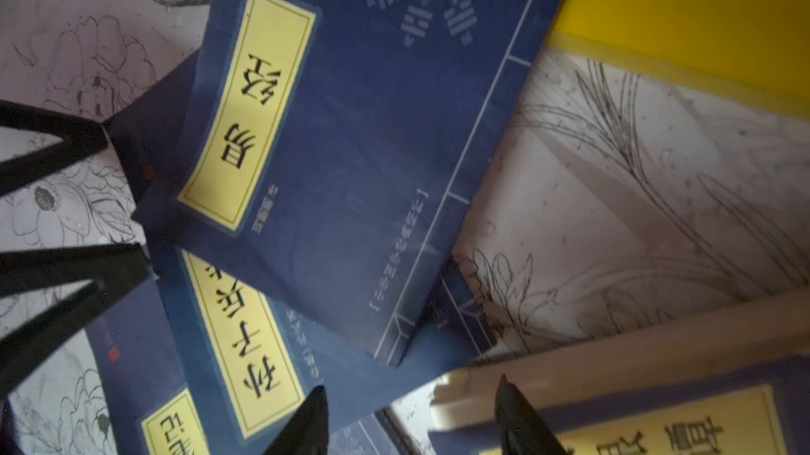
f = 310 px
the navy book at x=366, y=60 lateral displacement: Left by 20 mm.
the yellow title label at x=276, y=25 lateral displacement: Left by 59 mm.
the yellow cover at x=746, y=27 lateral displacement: Right by 110 mm.
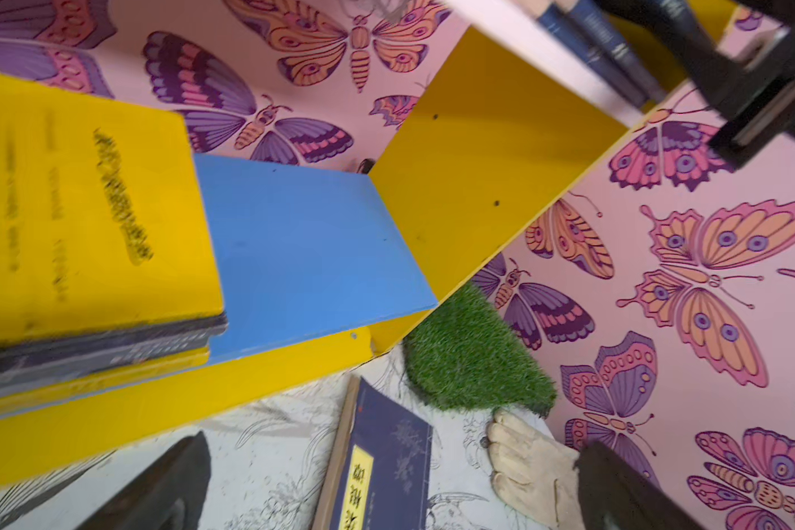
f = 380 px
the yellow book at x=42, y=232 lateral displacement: Left by 170 mm.
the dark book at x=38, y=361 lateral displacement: Left by 160 mm.
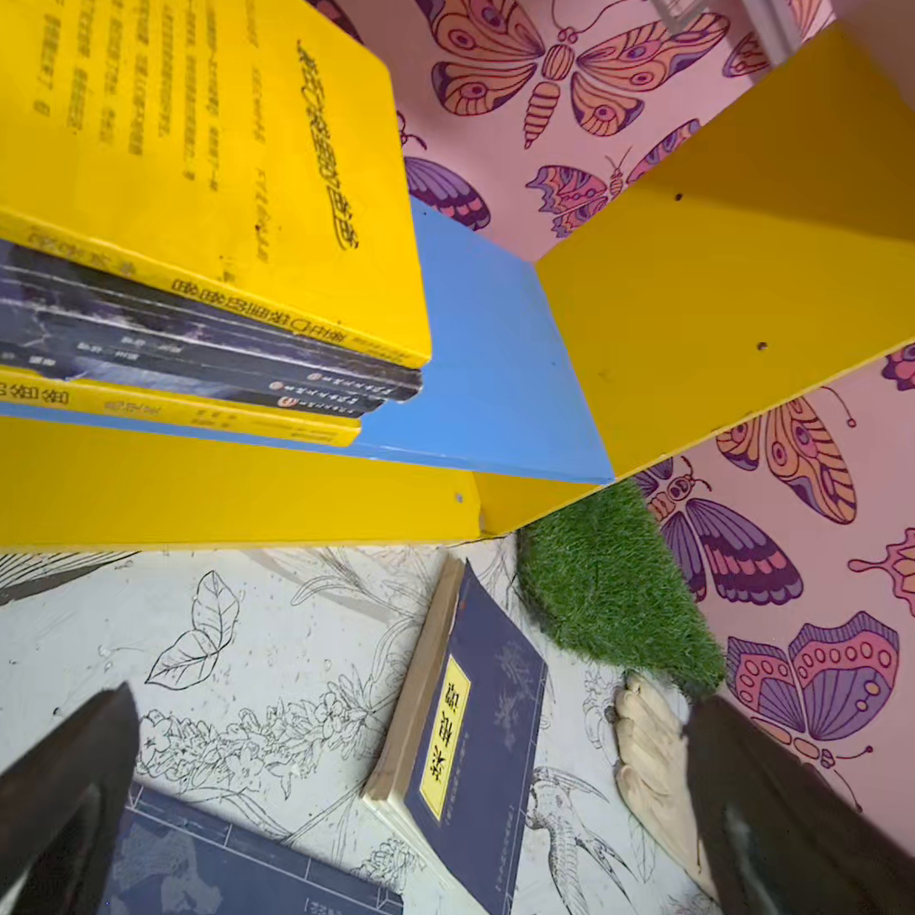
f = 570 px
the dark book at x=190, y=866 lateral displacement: Left by 103 mm.
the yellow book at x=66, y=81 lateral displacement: Left by 85 mm.
